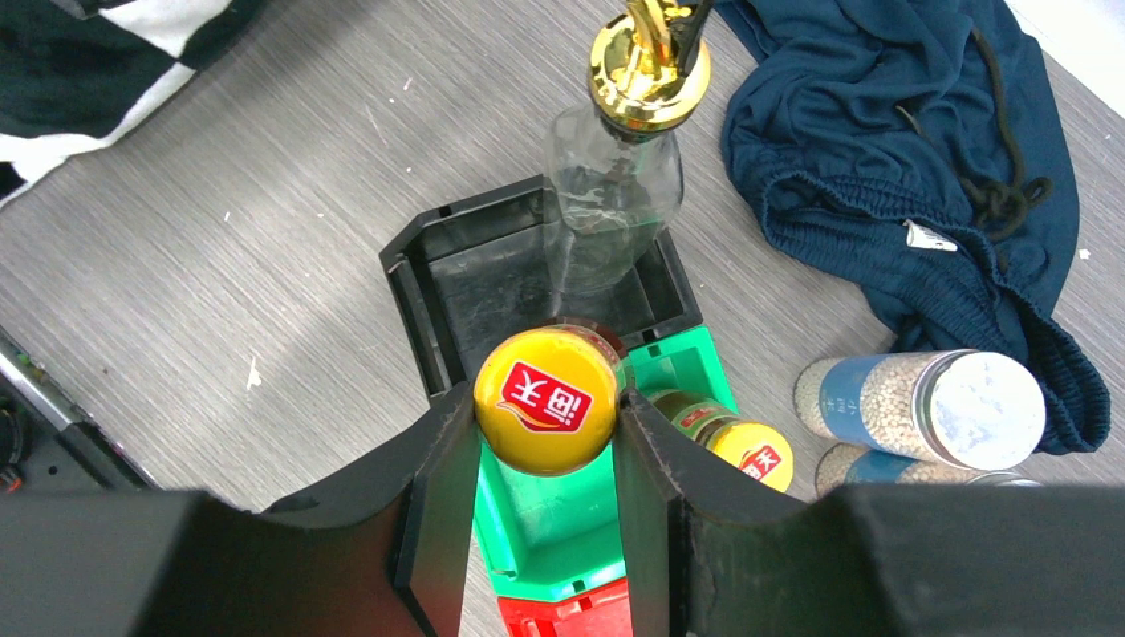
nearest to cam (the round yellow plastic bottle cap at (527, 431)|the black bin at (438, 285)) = round yellow plastic bottle cap
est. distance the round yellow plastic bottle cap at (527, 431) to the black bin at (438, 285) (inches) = 12.1
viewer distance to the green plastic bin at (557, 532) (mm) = 401
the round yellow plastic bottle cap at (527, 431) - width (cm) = 3.2
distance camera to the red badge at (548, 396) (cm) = 12.6
